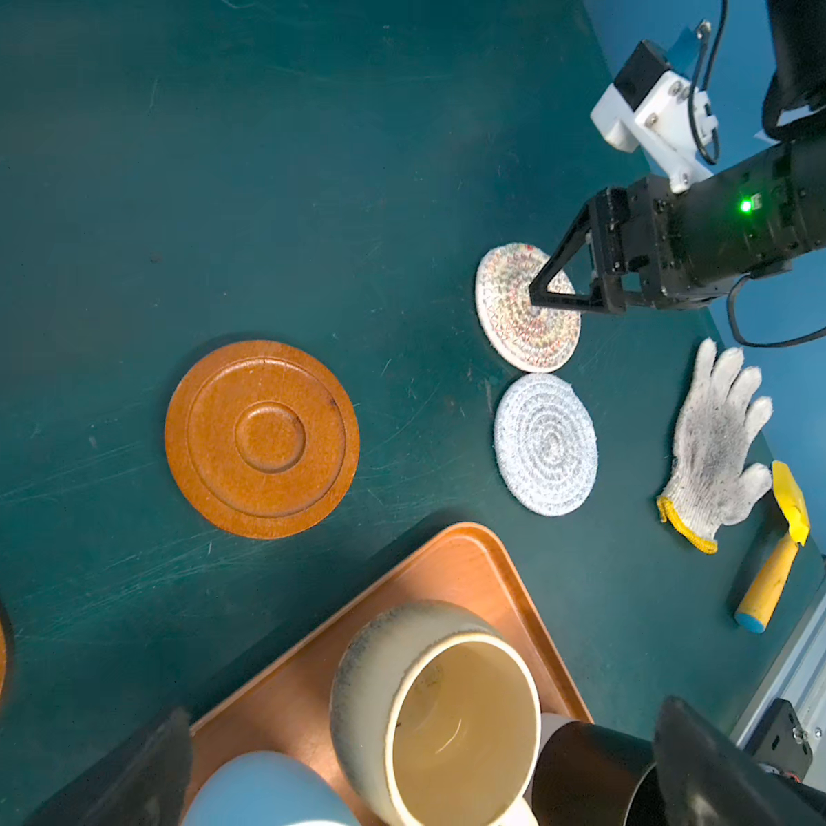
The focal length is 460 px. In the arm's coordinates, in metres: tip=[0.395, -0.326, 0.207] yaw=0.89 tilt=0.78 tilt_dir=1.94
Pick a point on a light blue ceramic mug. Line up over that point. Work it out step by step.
Light blue ceramic mug: at (262, 789)
Going straight down, the gripper lands at: (265, 609)
Offset right in the picture ≈ -0.008 m
Offset up in the picture ≈ -0.060 m
Picture right, in the arm's axes = (cos(yaw), sin(yaw)) = (cos(0.89), sin(0.89)) = (0.629, 0.777)
Picture up, in the arm's axes = (-sin(yaw), cos(yaw)) = (-0.777, 0.629)
Move = offset right * picture right + offset up * picture up = -0.008 * (0.629, 0.777) + (-0.060) * (-0.777, 0.629) = (0.042, -0.044) m
Goal = tip + move = (0.395, -0.326) + (0.042, -0.044) = (0.437, -0.370) m
Distance to move = sqrt(0.042^2 + (-0.044)^2) = 0.061 m
Already lined up (within 0.02 m)? 0.061 >= 0.02, so no
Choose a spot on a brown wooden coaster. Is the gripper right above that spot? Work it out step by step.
Brown wooden coaster: at (262, 442)
Going straight down, the gripper lands at: (265, 609)
Offset right in the picture ≈ -0.008 m
Offset up in the picture ≈ 0.088 m
Picture right, in the arm's axes = (cos(yaw), sin(yaw)) = (cos(0.89), sin(0.89)) = (0.629, 0.777)
Picture up, in the arm's axes = (-sin(yaw), cos(yaw)) = (-0.777, 0.629)
Move = offset right * picture right + offset up * picture up = -0.008 * (0.629, 0.777) + 0.088 * (-0.777, 0.629) = (-0.073, 0.049) m
Goal = tip + move = (0.395, -0.326) + (-0.073, 0.049) = (0.322, -0.277) m
Distance to move = sqrt((-0.073)^2 + 0.049^2) = 0.088 m
Lined up (within 0.02 m)? 0.088 >= 0.02, so no
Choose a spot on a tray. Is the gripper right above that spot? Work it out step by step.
Tray: at (460, 569)
Going straight down, the gripper lands at: (265, 609)
Offset right in the picture ≈ 0.128 m
Offset up in the picture ≈ 0.017 m
Picture right, in the arm's axes = (cos(yaw), sin(yaw)) = (cos(0.89), sin(0.89)) = (0.629, 0.777)
Picture up, in the arm's axes = (-sin(yaw), cos(yaw)) = (-0.777, 0.629)
Move = offset right * picture right + offset up * picture up = 0.128 * (0.629, 0.777) + 0.017 * (-0.777, 0.629) = (0.067, 0.110) m
Goal = tip + move = (0.395, -0.326) + (0.067, 0.110) = (0.462, -0.216) m
Distance to move = sqrt(0.067^2 + 0.110^2) = 0.129 m
Lined up (within 0.02 m)? 0.129 >= 0.02, so no
